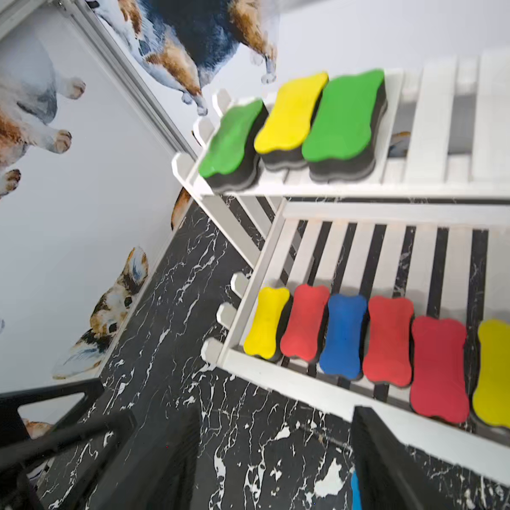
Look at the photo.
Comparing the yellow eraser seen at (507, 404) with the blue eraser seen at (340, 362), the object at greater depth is the blue eraser.
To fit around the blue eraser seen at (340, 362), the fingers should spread 3.1cm.
